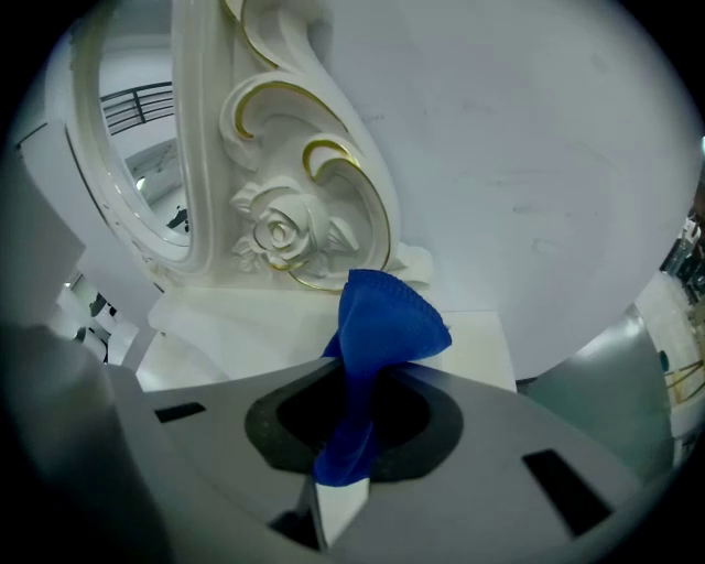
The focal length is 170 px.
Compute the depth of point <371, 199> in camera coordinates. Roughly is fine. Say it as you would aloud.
four inches

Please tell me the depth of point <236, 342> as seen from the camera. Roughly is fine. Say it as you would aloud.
seven inches

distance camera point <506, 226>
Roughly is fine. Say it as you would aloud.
four inches

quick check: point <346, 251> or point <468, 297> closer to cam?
point <346, 251>

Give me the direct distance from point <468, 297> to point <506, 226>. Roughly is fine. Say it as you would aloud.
four inches

